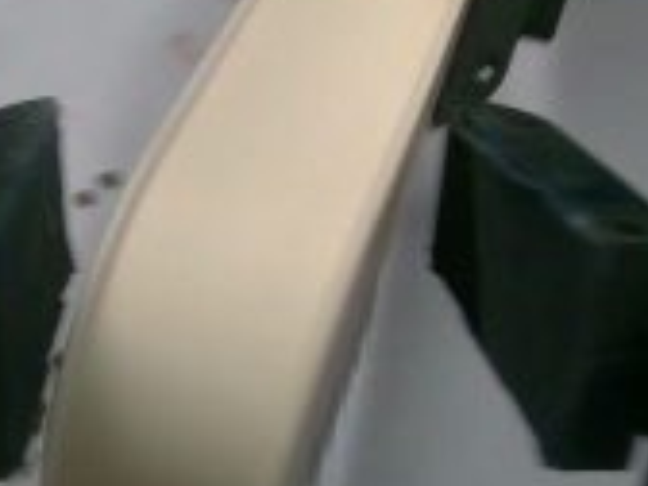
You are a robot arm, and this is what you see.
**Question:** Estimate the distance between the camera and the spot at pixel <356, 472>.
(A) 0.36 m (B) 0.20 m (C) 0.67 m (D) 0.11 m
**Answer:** (B)

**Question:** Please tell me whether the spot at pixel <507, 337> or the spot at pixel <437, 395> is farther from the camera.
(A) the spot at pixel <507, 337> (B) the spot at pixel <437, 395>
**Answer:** (B)

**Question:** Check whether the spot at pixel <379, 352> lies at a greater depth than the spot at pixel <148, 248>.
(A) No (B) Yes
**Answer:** (B)

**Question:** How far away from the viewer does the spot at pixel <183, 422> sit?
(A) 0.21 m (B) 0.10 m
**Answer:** (B)

